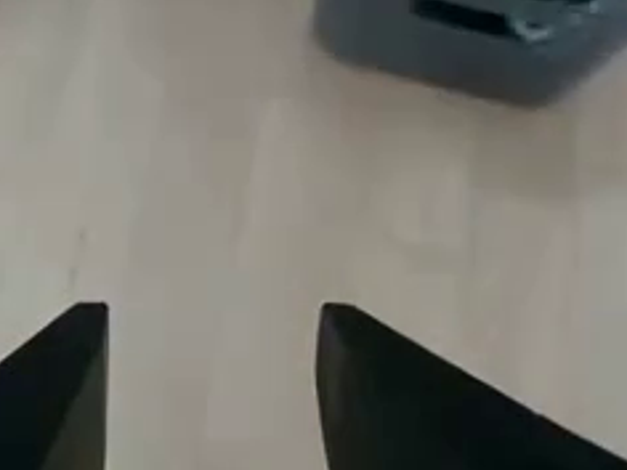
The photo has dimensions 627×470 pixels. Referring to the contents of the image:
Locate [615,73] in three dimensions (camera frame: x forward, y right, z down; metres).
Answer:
(0.436, 0.137, -0.077)

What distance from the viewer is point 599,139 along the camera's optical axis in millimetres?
423

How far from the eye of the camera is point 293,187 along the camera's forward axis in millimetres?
393

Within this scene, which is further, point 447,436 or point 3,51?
point 3,51

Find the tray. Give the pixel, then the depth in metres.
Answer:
(471,3), 0.349 metres

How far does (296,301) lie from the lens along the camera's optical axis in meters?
0.38

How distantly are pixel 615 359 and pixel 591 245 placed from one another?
0.05 meters

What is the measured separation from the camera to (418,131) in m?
0.41

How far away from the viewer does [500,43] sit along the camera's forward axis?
1.215ft

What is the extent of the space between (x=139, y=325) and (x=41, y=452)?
0.981ft

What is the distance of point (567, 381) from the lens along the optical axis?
0.38 m

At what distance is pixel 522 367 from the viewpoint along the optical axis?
0.38 m

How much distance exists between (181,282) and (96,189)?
5.8 cm

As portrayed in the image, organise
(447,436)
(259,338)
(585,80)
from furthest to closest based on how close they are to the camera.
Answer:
(585,80)
(259,338)
(447,436)

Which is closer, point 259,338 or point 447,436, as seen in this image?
point 447,436

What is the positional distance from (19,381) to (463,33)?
1.049ft

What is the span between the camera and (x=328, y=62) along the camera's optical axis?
0.42 m

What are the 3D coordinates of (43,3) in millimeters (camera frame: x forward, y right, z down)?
(406, -133, -115)
